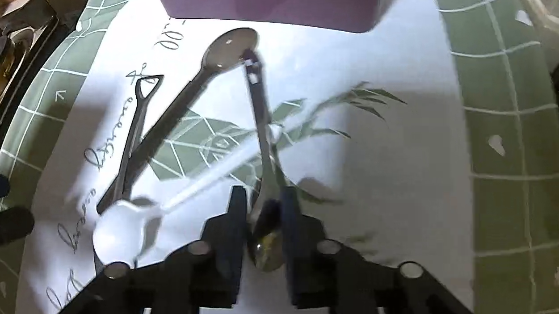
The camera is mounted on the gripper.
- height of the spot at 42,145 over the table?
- Roughly 0.0 centimeters.
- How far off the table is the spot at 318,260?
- Roughly 5.2 centimeters.
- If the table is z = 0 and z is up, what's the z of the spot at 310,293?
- Roughly 5.9 centimeters.
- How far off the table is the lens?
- Roughly 14.0 centimeters.
